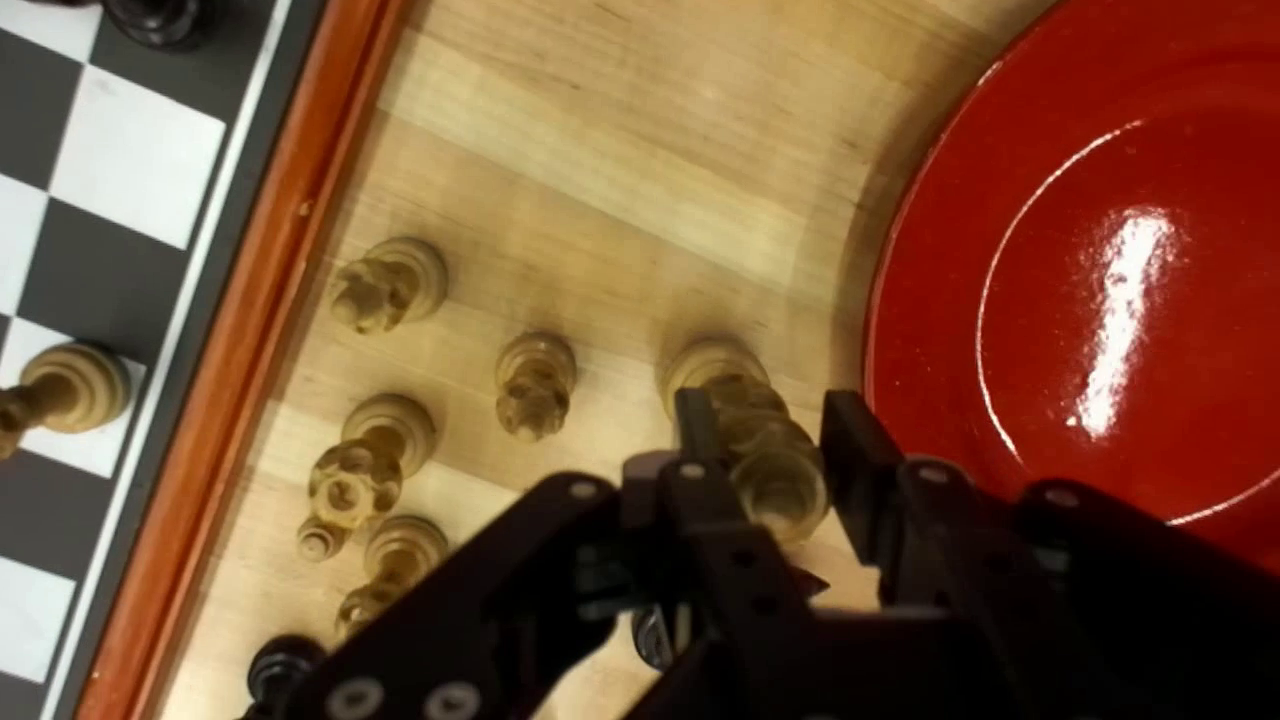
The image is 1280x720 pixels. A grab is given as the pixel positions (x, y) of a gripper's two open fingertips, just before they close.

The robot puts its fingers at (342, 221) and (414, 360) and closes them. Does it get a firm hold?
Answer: Yes

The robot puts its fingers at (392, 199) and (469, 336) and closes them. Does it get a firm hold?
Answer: No

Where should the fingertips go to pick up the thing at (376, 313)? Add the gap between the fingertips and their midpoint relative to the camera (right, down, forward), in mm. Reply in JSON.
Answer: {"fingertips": [[340, 223], [420, 355]], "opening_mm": 42, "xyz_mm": [-74, -20, 209]}

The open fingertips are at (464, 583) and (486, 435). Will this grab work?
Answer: No

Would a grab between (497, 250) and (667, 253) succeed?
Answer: No

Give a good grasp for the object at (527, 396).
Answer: [[469, 372], [603, 398]]

